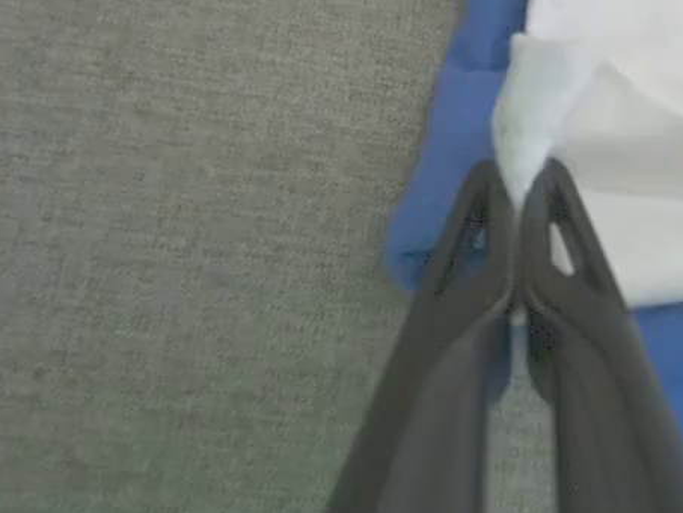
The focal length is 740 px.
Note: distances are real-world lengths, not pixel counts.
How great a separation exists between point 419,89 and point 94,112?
65mm

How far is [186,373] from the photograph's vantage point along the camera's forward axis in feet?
0.469

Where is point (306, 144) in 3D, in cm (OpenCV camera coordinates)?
(-0.7, -2.3, 15.5)

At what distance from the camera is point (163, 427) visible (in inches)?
5.54

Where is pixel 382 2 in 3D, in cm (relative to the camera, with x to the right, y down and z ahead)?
(0.8, -5.8, 16.6)

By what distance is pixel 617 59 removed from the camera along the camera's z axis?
0.493 feet

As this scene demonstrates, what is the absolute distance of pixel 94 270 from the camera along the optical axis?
14.6cm

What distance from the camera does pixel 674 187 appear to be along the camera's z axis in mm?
154

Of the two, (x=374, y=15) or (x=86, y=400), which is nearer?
(x=86, y=400)

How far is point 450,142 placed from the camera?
0.148 metres

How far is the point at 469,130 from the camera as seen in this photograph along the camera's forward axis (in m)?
0.148

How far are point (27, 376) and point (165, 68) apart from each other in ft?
0.204

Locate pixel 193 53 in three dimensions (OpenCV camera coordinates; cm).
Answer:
(-3.1, -4.2, 15.8)

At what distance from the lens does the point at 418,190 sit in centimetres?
14.2

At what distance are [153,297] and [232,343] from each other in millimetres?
17

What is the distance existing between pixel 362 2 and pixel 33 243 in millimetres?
82

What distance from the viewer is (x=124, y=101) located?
154 mm

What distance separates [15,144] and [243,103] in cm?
4.2

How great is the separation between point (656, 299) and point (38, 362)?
4.59 inches
